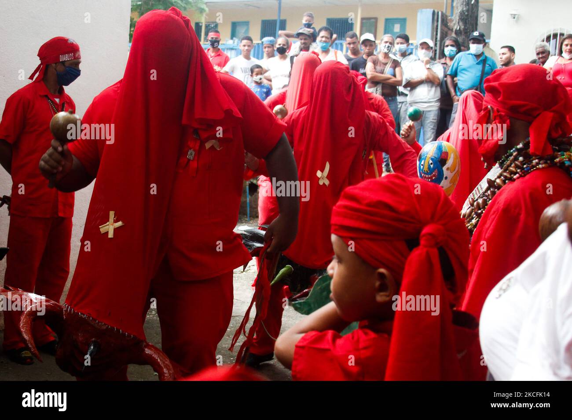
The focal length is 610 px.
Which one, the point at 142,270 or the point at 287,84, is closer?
the point at 142,270

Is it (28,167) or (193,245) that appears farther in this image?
(28,167)

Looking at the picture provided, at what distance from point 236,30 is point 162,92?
2531cm

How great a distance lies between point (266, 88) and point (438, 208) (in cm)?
943

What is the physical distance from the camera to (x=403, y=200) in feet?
5.85

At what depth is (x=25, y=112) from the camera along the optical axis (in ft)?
15.2

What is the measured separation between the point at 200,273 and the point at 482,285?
1246 millimetres

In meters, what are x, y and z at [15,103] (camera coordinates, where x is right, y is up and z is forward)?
(-2.05, 0.81, 4.59)

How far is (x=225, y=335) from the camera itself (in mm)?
5375

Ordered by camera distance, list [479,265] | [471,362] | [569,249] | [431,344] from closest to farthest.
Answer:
[569,249] → [431,344] → [471,362] → [479,265]

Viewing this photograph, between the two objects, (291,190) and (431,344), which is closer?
(431,344)

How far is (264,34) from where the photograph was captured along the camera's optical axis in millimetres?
26109

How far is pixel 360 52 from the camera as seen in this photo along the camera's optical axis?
10719mm

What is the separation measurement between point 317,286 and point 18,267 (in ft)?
10.8

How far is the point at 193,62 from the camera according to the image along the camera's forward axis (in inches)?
110

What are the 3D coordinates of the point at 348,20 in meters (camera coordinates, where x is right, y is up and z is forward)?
(2.54, 7.76, 24.83)

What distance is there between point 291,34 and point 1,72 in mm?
8698

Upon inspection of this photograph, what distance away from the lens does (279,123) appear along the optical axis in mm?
3027

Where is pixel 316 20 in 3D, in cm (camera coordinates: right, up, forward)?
(129, 801, 2564)

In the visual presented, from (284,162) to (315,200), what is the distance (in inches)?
63.7

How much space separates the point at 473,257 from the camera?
2785mm

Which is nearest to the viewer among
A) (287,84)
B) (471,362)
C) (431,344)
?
(431,344)

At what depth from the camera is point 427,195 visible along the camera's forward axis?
1.83 meters
